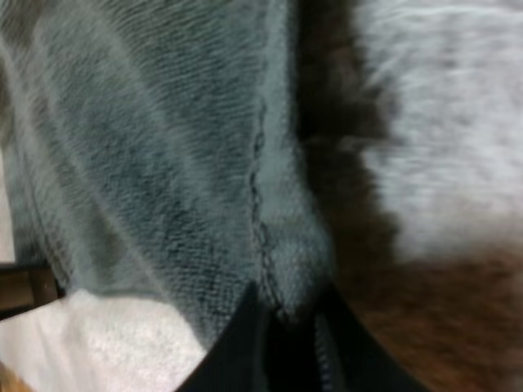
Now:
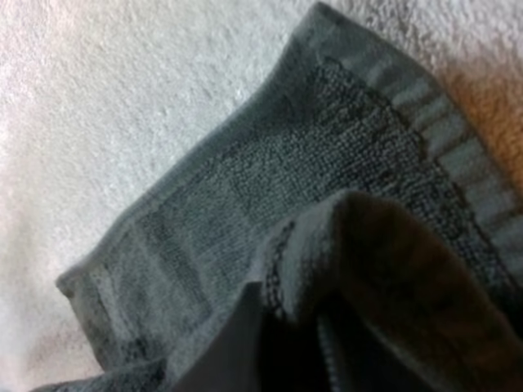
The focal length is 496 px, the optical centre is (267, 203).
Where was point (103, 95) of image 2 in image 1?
out of view
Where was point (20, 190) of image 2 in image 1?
out of view
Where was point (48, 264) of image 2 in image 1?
out of view
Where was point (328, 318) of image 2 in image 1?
on the gripper
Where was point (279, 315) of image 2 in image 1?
on the gripper
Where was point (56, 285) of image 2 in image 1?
out of view
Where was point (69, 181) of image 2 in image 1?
out of view
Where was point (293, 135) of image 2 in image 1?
out of view
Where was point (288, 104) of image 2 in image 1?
out of view
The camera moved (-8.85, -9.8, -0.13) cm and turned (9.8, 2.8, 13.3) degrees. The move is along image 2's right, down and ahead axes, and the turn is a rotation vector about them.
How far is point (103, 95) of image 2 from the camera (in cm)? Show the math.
In image 1: out of view, so can't triangulate
Depth by eye ≈ 23.6 cm
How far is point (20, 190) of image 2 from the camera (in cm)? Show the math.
In image 1: out of view, so can't triangulate
Depth by eye ≈ 33.7 cm
